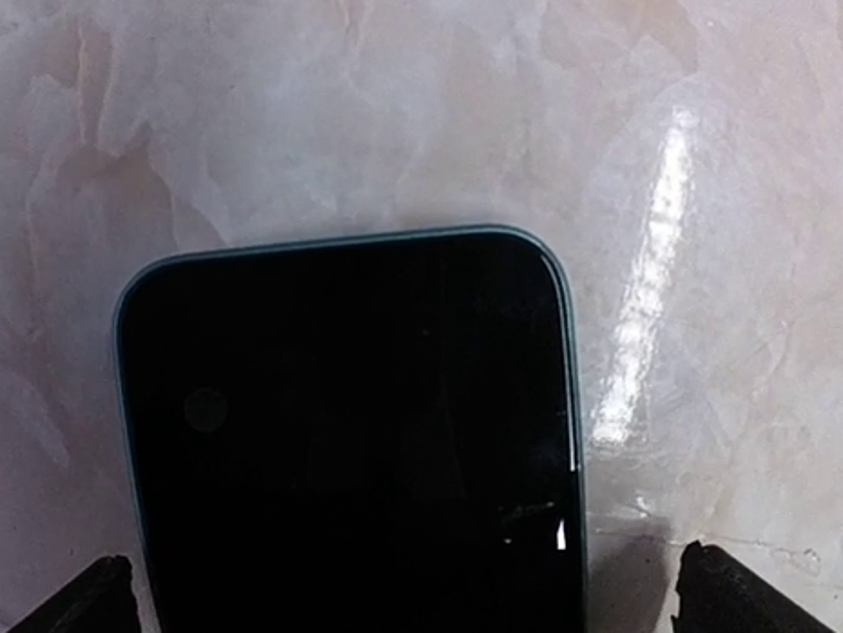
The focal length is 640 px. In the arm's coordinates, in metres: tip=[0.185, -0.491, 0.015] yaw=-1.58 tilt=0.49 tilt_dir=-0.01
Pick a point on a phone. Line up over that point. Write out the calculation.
Phone: pixel (350, 412)
Spot straight below the gripper: (407, 595)
Error right in the image ≈ -0.008 m
Error up in the image ≈ 0.031 m
Image right, in the arm's axes = (cos(yaw), sin(yaw)) = (cos(-1.58), sin(-1.58)) = (-0.009, -1.000)
Image up, in the arm's axes = (-sin(yaw), cos(yaw)) = (1.000, -0.009)
Move = error right × image right + error up × image up = -0.008 × (-0.009, -1.000) + 0.031 × (1.000, -0.009) = (0.031, 0.008) m
Goal = tip + move = (0.185, -0.491) + (0.031, 0.008) = (0.216, -0.483) m
Length of the move = √(0.031² + 0.008²) = 0.032 m
Lined up before moving (within 0.02 m)? 0.032 ≥ 0.02, so no
